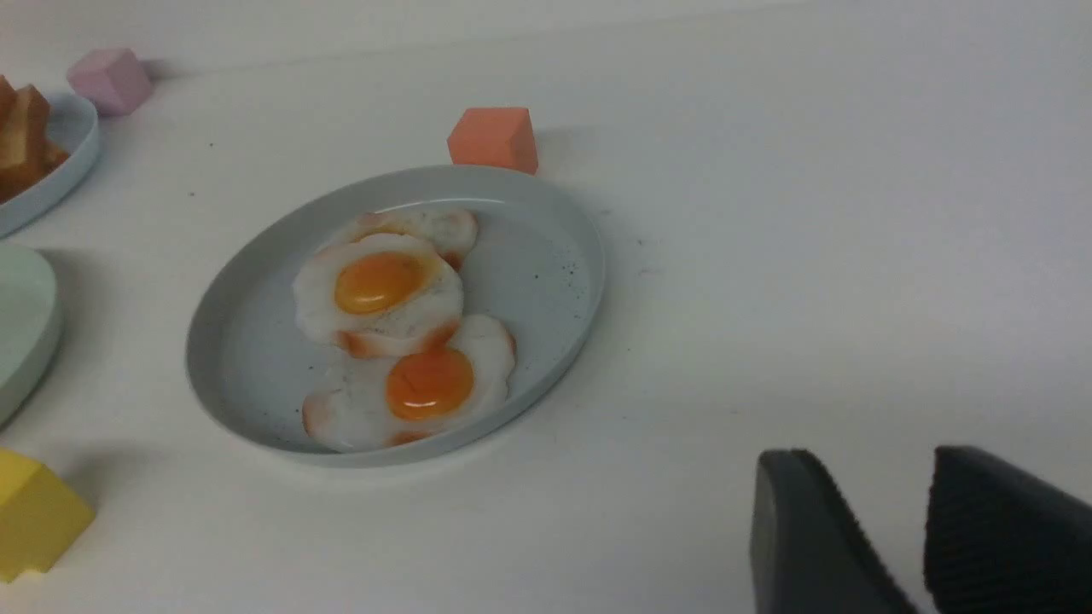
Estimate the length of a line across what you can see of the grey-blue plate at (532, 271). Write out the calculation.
Real span ≈ 18.0 cm
Edges: (197, 397), (599, 239)
Apparent span = √((599 - 197)² + (397 - 239)²) = 432 px
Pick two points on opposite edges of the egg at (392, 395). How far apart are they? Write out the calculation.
Real span ≈ 8.8 cm
Edges: (303, 426), (515, 353)
Apparent span = √((515 - 303)² + (426 - 353)²) = 224 px
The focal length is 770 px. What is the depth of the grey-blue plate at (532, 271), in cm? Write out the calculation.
Distance from the camera = focal length · real span / apparent span = 770 · 18.0 / 432 = 32.1 cm
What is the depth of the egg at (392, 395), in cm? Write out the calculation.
Distance from the camera = focal length · real span / apparent span = 770 · 8.8 / 224 = 30.3 cm
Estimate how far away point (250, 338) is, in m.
0.350
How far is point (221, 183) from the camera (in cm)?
46.6
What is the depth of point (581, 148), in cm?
43.2
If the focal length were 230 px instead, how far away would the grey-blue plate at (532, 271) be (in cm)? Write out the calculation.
Distance from the camera = focal length · real span / apparent span = 230 · 18.0 / 432 = 9.6 cm
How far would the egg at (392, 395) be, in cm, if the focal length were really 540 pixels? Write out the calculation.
Distance from the camera = focal length · real span / apparent span = 540 · 8.8 / 224 = 21.2 cm
